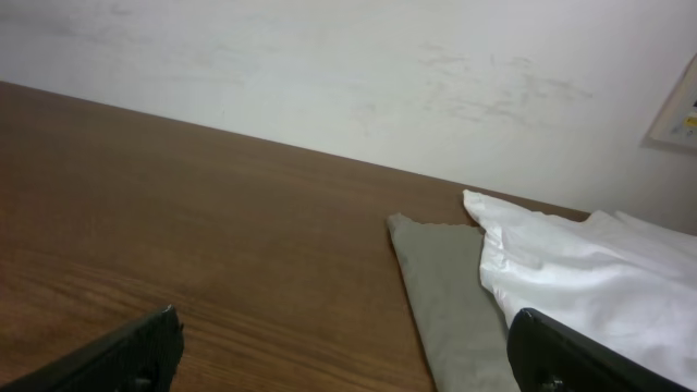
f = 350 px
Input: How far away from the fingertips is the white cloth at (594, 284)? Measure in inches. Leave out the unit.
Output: 14.9
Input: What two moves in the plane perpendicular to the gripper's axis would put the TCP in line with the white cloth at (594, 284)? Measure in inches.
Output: right 10.1, down 6.5
